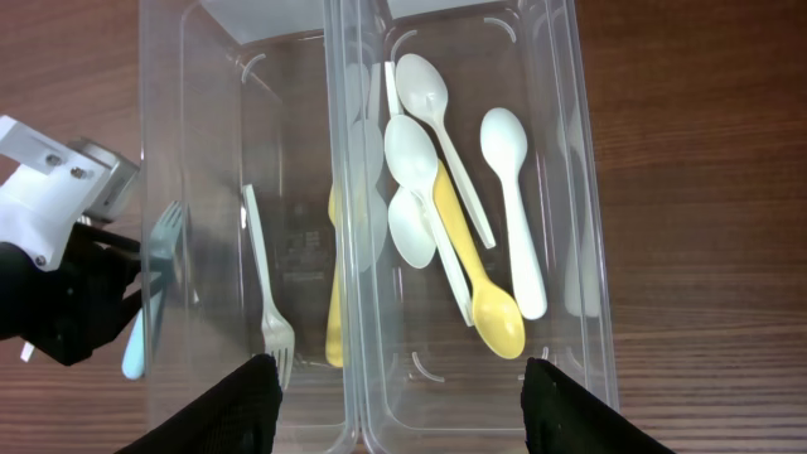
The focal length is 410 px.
how far forward must the claw go to be level with the yellow spoon at 494,310 -> approx. 16.8 cm
You're looking through the wrist camera. How would you move to aim straight at the white spoon at 502,138? -> right: 7.4 cm and up: 0.5 cm
Is the target, the white fork at 279,333, left or right of where the fingers are? -> left
The yellow spoon at 494,310 is to the right of the end effector, true? Reply YES or NO. -> YES
How much more forward travel do the fingers need to be level with the white spoon at 502,138? -> approx. 23.0 cm
How far to go forward till I'm level with the white fork at 279,333? -> approx. 18.9 cm
